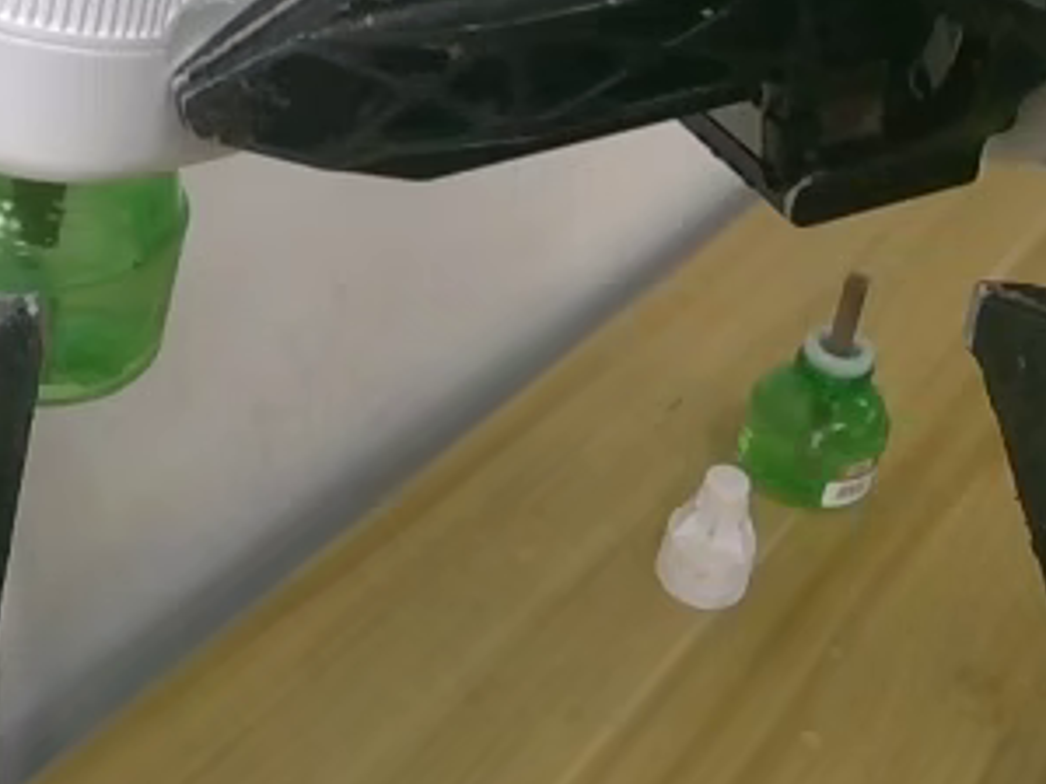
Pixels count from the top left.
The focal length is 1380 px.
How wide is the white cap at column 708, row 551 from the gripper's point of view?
About 24 mm.
